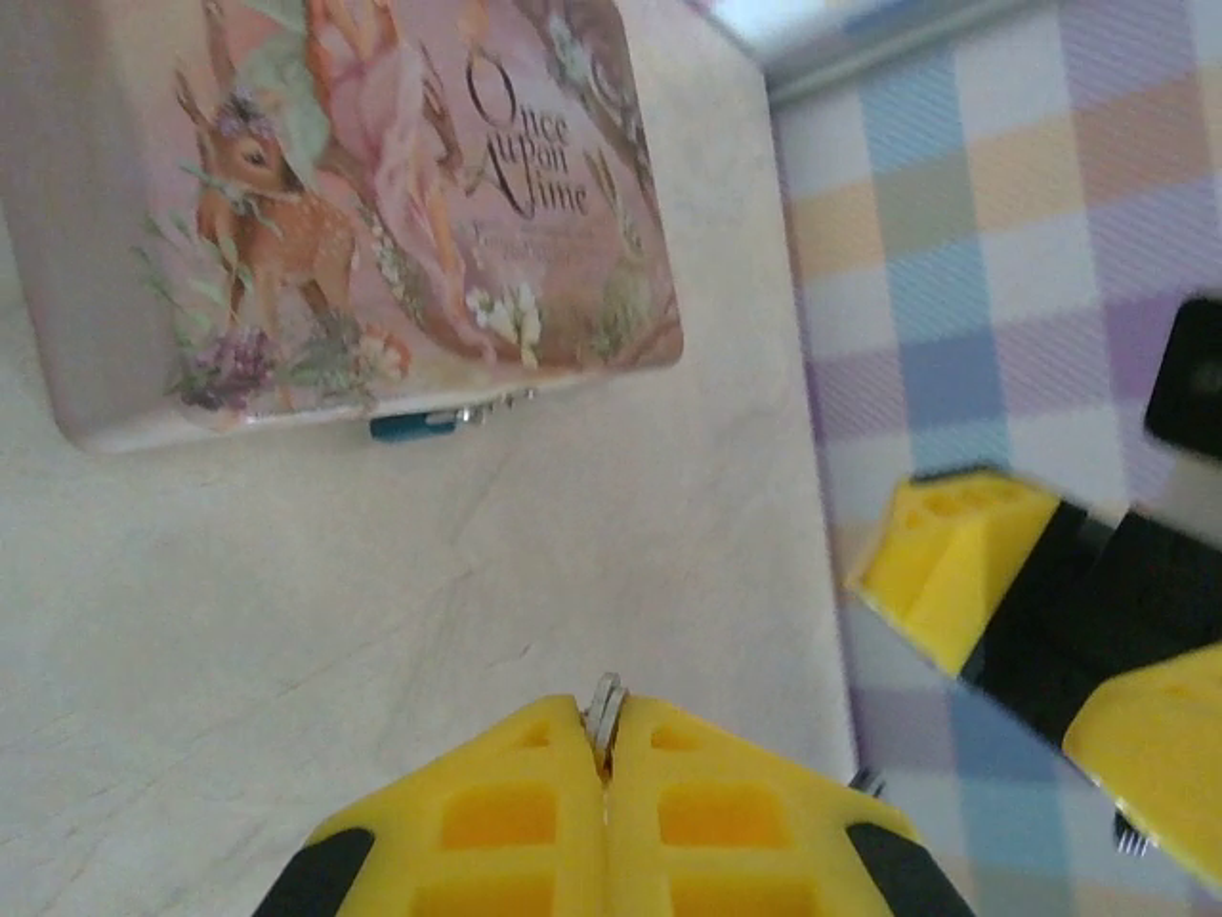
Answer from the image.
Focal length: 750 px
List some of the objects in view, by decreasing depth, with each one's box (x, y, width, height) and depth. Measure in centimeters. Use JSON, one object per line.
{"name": "plaid cloth", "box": [777, 0, 445, 917], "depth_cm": 70.3}
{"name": "pink storybook box", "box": [0, 0, 682, 451], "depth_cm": 18.2}

